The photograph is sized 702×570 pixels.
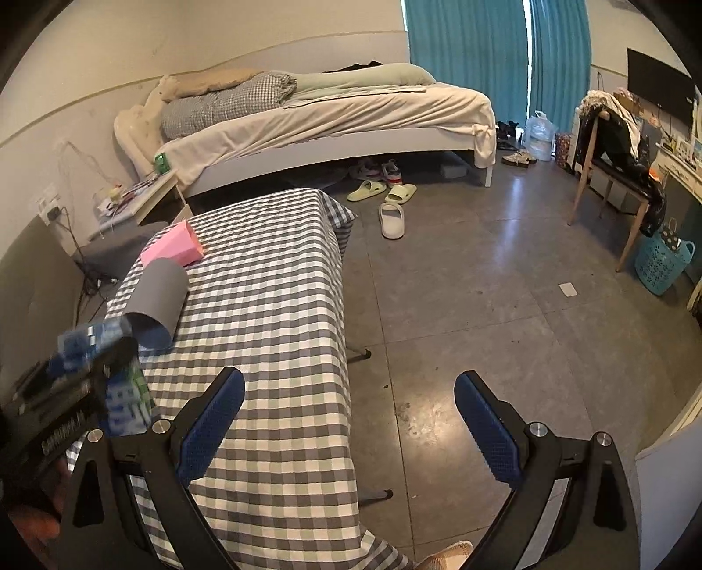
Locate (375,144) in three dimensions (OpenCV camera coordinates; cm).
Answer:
(12.9, -77.7, 124.4)

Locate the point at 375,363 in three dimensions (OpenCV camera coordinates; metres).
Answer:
(0.074, 0.203, 0.782)

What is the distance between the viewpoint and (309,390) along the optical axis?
0.716ft

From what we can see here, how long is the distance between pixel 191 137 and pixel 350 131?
88.9cm

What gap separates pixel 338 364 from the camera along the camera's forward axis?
241 mm

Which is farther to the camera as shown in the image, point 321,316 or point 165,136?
point 165,136

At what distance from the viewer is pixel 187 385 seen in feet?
0.755

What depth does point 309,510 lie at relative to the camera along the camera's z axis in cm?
14.8

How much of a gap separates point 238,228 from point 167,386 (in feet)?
0.947

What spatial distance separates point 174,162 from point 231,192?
1.453 ft

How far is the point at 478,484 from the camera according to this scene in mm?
499

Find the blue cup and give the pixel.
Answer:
[123, 395]

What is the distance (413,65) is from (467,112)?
0.718m

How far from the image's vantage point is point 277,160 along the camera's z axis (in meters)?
1.254

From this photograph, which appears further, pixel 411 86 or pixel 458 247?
pixel 411 86

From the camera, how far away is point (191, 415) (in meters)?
0.071

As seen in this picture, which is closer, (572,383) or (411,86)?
(572,383)

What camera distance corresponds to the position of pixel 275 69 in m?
1.862
